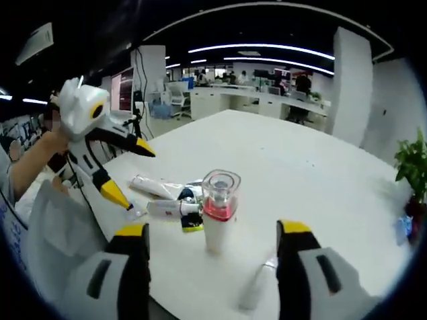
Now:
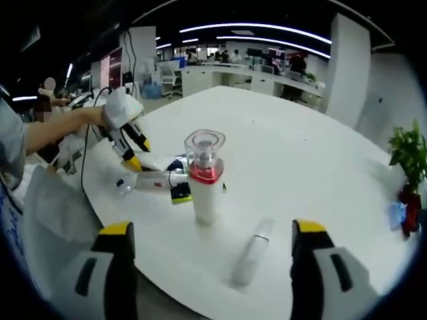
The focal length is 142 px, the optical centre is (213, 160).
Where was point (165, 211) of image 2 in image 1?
[175, 239]
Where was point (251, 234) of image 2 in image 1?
[259, 264]
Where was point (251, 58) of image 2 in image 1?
[258, 79]
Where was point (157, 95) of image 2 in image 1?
[166, 116]
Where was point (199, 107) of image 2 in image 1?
[209, 133]
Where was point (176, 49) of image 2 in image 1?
[185, 69]
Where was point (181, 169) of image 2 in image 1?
[192, 198]
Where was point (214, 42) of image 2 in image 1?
[222, 63]
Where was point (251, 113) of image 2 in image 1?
[260, 139]
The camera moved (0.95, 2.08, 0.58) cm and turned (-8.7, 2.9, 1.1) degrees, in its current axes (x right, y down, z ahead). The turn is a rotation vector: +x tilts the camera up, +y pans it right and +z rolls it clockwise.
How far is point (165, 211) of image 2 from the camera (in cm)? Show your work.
Match in image 1: (175, 239)
Lens distortion: too large to triangulate
Estimated depth ≈ 25.3 cm
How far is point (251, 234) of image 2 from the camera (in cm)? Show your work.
Match in image 1: (259, 264)
Lens distortion: too large to triangulate
Estimated depth ≈ 21.8 cm
